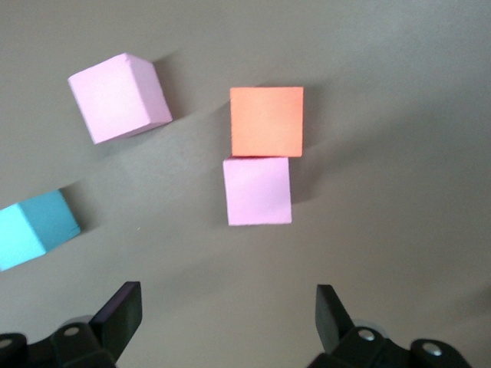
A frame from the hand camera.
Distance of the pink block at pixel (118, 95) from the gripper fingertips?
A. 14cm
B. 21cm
B
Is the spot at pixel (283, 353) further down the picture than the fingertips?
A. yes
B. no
A
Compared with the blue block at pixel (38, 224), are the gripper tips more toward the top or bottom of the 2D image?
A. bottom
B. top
A
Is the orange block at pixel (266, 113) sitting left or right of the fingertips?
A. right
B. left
A
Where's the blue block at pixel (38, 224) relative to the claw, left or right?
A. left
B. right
A
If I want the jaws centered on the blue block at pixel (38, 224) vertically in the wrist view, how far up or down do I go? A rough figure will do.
1cm up
